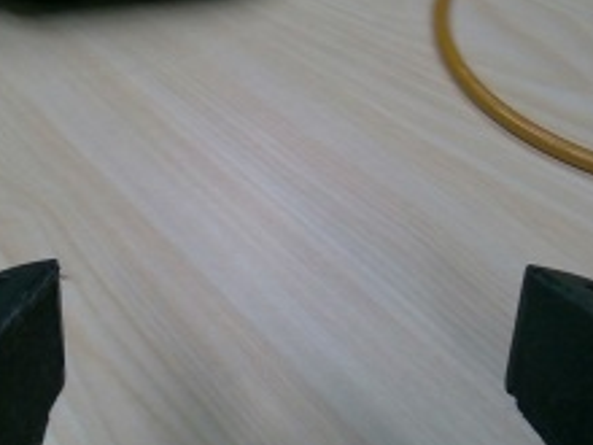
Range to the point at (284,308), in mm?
156
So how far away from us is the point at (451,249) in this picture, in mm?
165
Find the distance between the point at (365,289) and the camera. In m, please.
0.159
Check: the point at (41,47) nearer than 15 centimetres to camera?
no
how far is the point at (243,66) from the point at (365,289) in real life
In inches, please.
4.0
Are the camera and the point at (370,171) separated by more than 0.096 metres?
yes
